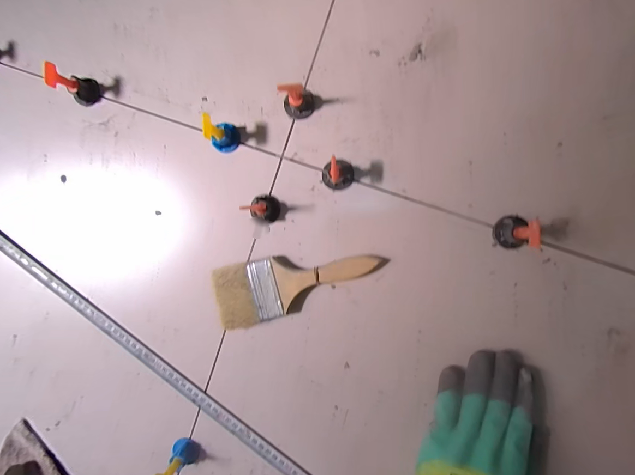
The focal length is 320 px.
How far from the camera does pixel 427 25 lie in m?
0.329

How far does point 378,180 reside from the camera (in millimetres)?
347

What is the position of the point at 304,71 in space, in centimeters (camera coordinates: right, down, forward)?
(-1.5, -18.0, 34.8)

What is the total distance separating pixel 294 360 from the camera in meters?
0.371

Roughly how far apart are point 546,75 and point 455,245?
0.624 ft

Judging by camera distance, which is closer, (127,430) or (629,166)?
(629,166)

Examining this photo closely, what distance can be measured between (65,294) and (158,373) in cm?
14.9

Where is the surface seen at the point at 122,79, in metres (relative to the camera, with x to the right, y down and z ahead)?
(-0.227, -0.184, 0.372)

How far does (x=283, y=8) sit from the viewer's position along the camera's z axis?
344mm

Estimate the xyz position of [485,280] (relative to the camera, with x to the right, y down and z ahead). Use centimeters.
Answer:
(17.5, 4.5, 33.5)

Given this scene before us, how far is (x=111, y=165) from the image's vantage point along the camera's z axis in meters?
0.383

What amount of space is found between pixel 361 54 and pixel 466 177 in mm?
171

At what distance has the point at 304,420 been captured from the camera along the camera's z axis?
1.231ft

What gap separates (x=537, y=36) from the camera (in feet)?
1.047

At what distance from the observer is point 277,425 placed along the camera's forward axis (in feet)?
1.245

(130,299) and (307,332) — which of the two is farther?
(130,299)

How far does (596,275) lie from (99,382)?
580 mm

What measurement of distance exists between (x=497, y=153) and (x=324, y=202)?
0.185m

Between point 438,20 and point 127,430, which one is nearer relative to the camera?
point 438,20

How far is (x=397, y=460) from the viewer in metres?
0.354

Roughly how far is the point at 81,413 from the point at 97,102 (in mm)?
387
